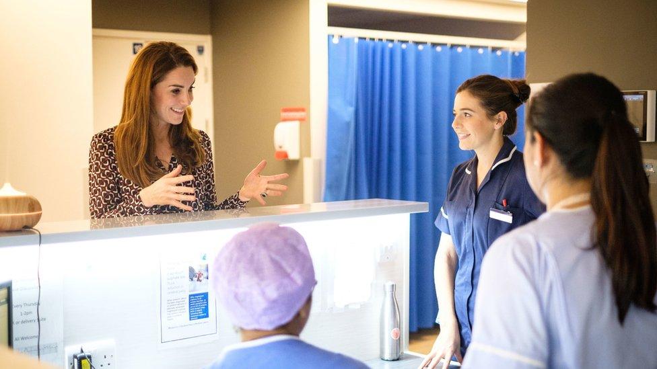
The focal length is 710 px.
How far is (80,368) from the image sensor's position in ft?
6.32

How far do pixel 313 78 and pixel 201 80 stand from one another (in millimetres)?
1228

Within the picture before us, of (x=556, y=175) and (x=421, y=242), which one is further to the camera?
(x=421, y=242)

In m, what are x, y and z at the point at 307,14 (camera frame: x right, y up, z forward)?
(-0.13, 1.07, 4.45)

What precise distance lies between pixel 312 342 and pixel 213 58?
3443mm

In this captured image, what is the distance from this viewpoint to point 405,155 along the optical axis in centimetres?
484

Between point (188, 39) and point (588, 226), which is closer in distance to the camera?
point (588, 226)

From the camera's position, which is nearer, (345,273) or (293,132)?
(345,273)

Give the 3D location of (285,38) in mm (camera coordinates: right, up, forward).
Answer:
(-282, 963, 4660)

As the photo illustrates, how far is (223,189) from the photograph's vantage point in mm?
5488

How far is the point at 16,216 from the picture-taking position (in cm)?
174

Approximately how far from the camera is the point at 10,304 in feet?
5.63

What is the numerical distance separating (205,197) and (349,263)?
591mm

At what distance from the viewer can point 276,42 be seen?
4.75 metres

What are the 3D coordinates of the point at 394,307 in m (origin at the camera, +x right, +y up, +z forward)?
(0.23, -0.44, 2.50)

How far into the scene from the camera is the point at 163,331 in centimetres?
207

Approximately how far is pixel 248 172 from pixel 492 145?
2.98 meters

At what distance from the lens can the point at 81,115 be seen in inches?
144

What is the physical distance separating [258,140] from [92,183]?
2.67 meters

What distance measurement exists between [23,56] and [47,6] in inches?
11.1

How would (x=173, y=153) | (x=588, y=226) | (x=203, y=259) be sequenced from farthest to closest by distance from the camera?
(x=173, y=153), (x=203, y=259), (x=588, y=226)

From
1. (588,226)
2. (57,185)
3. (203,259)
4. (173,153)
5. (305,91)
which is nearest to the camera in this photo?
(588,226)

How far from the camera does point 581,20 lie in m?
3.15
